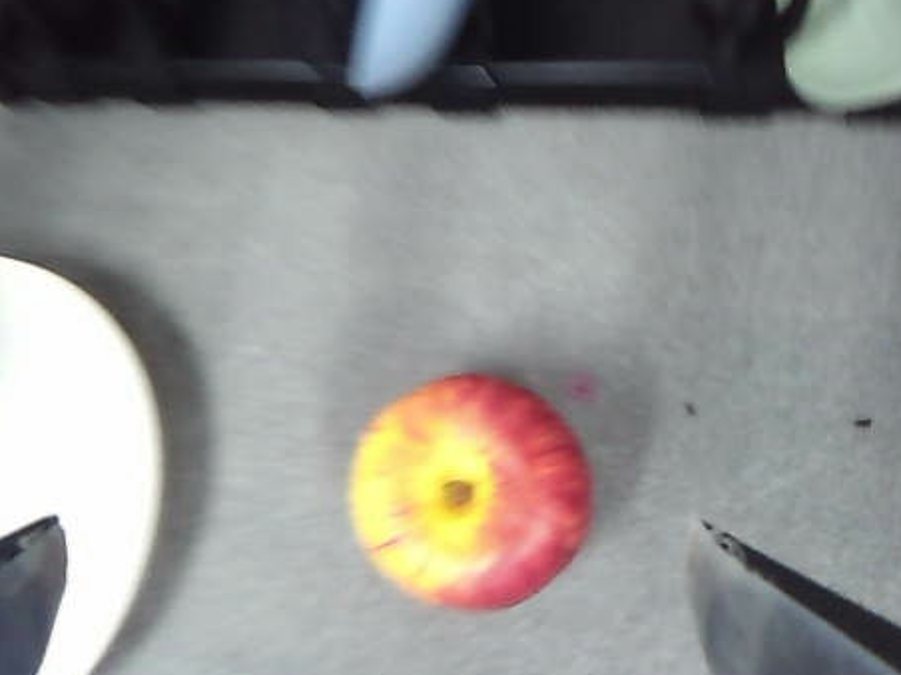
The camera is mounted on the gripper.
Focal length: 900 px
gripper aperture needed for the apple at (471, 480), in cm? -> 7.0 centimeters
